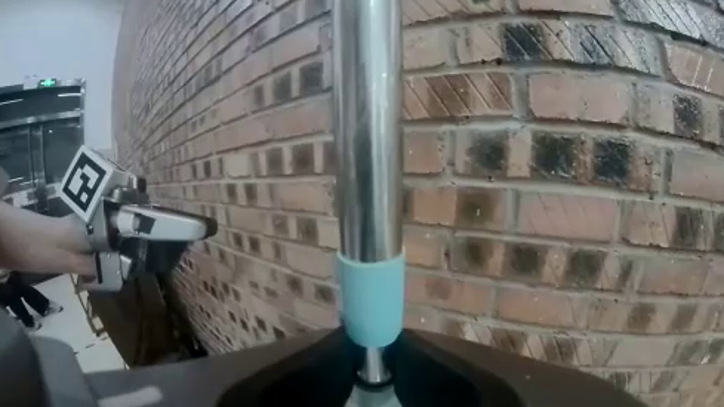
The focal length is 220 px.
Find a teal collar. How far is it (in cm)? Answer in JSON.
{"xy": [366, 301], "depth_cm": 8.2}
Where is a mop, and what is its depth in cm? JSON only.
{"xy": [366, 71], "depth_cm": 6.0}
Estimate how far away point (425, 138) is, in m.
0.25
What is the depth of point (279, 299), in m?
0.47
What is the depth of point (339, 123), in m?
0.07
